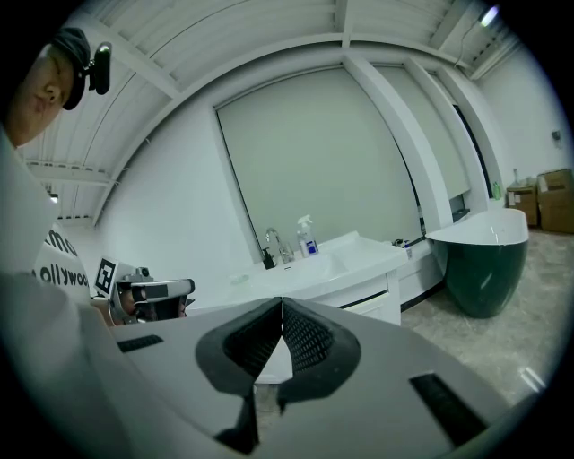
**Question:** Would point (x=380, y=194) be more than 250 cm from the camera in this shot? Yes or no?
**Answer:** No.

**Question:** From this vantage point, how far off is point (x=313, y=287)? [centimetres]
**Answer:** 43.4 cm.

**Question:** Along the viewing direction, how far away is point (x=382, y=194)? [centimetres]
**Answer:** I'd estimate 100.8 cm.

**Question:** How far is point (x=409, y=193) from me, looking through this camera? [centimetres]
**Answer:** The camera is 96.9 cm from point (x=409, y=193).

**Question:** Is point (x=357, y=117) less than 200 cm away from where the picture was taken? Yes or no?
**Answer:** Yes.

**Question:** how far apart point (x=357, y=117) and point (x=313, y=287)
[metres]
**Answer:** Just about 1.476 m.

